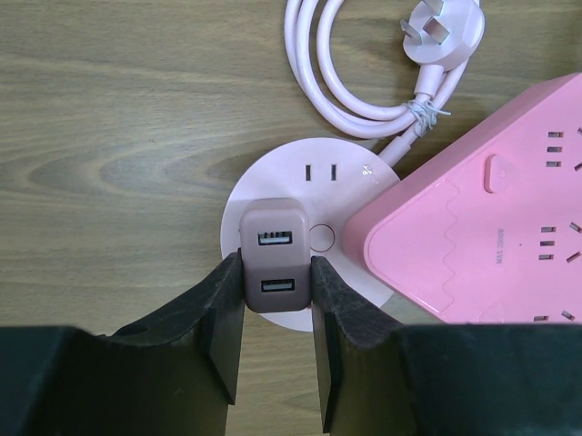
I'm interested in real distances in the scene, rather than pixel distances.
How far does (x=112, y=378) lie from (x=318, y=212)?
0.452 feet

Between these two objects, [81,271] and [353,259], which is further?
[81,271]

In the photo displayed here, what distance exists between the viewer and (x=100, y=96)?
184 mm

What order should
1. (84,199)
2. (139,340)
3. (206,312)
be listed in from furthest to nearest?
(84,199) → (206,312) → (139,340)

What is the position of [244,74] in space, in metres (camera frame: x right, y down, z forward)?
(-0.027, -0.080, 0.190)

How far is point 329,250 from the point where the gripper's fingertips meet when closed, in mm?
39

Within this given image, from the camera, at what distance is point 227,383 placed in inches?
3.97

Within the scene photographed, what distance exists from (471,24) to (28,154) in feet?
0.76

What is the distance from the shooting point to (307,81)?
0.18 m

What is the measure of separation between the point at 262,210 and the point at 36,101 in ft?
0.47

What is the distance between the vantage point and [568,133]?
0.15 m

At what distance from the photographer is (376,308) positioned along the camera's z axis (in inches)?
3.49

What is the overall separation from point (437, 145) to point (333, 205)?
0.269 feet

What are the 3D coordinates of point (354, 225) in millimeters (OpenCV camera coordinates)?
(28, 1, 163)

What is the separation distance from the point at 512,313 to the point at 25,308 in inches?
9.95

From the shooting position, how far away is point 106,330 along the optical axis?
0.20 m

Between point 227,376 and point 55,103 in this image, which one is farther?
point 55,103

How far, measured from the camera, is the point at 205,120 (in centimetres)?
19.1

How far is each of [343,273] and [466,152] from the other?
0.08m

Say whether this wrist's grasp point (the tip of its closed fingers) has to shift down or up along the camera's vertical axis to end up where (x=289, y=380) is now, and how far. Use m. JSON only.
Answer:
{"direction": "down", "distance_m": 0.081}

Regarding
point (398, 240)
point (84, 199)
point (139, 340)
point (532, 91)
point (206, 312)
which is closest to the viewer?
point (139, 340)

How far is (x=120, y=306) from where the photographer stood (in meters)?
0.20

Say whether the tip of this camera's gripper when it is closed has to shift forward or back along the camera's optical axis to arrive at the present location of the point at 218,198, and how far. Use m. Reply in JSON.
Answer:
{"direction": "forward", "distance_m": 0.049}

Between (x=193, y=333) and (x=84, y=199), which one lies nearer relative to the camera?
(x=193, y=333)

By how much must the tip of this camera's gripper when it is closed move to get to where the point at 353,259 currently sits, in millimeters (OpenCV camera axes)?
(33, 0, 14)

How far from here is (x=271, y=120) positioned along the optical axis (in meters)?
0.20

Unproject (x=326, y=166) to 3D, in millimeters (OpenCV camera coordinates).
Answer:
(16, -28, 174)
